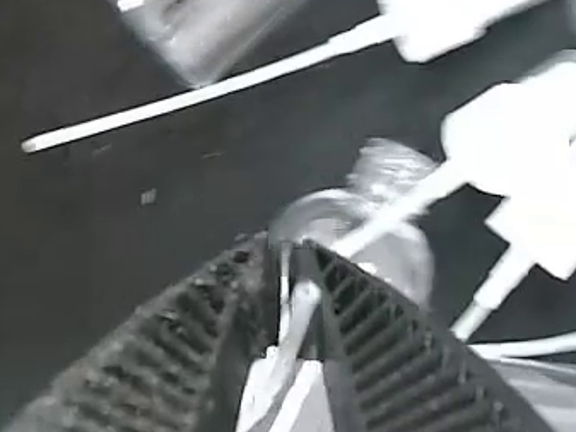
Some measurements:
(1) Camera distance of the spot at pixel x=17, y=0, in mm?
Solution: 213 mm.
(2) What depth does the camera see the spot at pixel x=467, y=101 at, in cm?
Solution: 20.6 cm.
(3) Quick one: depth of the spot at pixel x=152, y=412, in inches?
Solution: 3.8 in.
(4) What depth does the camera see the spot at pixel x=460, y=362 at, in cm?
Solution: 10.5 cm.
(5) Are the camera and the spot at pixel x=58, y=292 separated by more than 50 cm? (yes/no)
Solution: No.
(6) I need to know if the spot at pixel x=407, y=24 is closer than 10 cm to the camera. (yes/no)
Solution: No.
